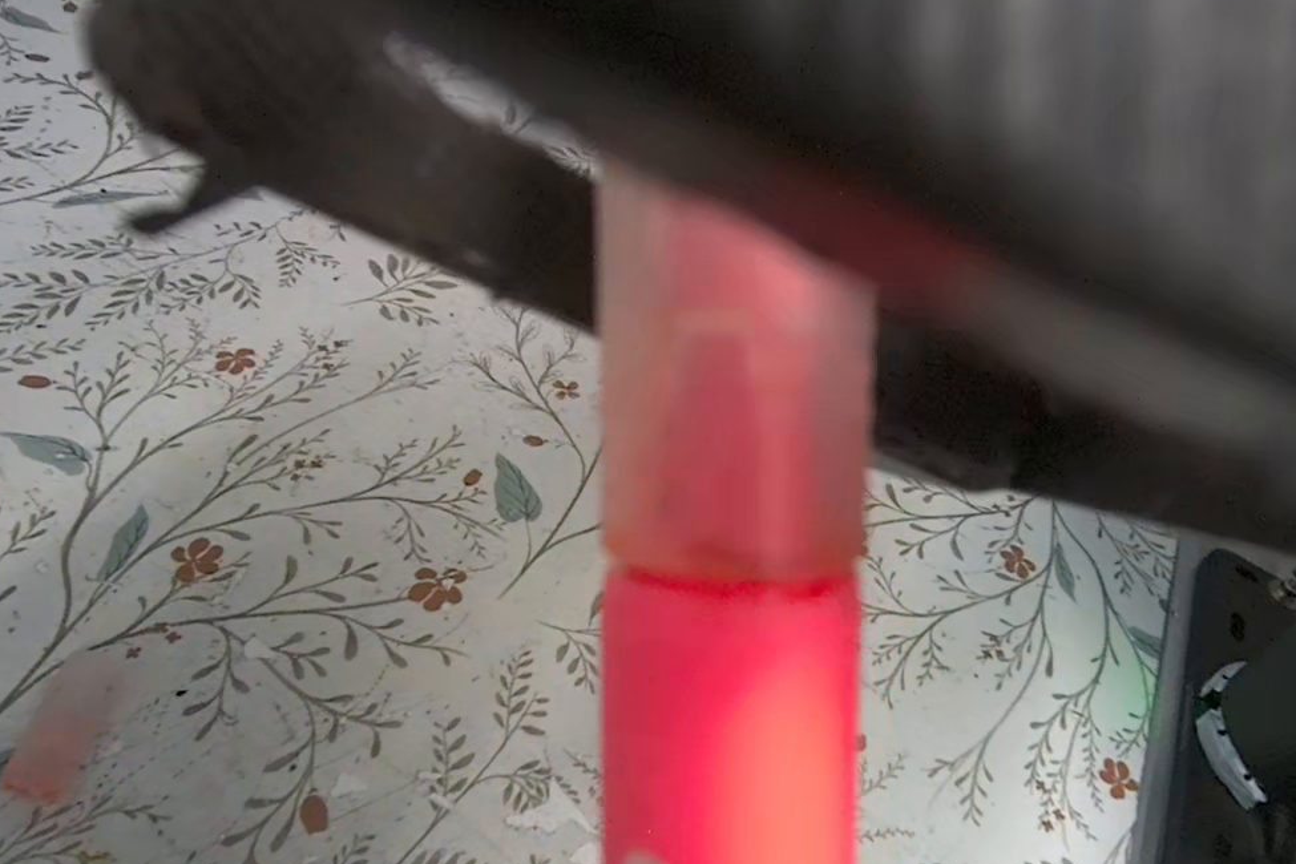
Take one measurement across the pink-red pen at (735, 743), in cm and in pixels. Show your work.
Actual span ≈ 1.7 cm
Opposite edges: (602, 743), (859, 743)
Apparent span = 859 − 602 = 257 px
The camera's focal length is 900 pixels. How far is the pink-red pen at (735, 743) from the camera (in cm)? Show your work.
Distance from the camera = focal length × actual span ÷ apparent span = 900 × 1.7 ÷ 257 = 6.0 cm
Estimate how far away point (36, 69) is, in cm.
42.6
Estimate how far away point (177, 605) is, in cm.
28.0
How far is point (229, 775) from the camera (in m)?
0.25
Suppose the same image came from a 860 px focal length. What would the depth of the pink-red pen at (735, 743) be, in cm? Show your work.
Distance from the camera = focal length × actual span ÷ apparent span = 860 × 1.7 ÷ 257 = 5.7 cm
